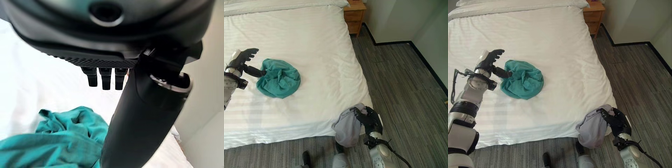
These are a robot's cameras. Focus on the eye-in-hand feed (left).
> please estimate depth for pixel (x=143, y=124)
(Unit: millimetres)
I'd say 75 millimetres.
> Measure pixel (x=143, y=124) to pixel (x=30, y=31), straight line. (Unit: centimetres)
Just about 8.5 centimetres.
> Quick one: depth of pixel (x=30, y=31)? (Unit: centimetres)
The camera is 5.2 centimetres from pixel (x=30, y=31).
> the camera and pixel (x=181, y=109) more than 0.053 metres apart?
Yes.
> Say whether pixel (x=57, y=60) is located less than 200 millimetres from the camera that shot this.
No.
